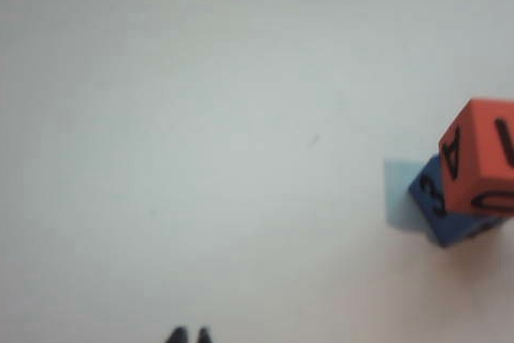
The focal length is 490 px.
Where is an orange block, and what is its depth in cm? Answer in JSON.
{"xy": [503, 153], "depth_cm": 26.6}
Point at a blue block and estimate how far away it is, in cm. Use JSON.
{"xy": [453, 228], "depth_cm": 32.5}
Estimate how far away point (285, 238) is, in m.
0.346
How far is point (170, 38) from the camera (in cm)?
42.6
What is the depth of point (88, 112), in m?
0.390
